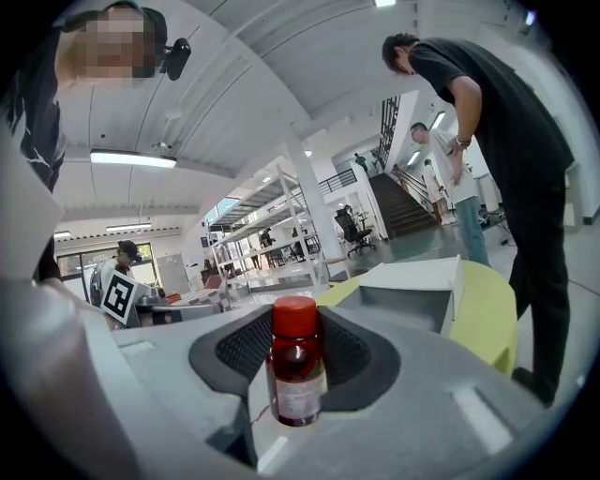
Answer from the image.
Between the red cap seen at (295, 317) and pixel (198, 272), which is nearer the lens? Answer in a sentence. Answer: Comparing pixel (198, 272) and the red cap seen at (295, 317), the smaller distance from the camera belongs to the red cap seen at (295, 317).
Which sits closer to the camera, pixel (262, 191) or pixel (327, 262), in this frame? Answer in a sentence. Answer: Of pixel (262, 191) and pixel (327, 262), the camera is closer to pixel (327, 262).
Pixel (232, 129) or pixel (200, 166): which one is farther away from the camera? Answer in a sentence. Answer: Looking at pixel (232, 129) and pixel (200, 166), the one further back is pixel (200, 166).
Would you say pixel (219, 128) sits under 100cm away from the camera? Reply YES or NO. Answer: NO
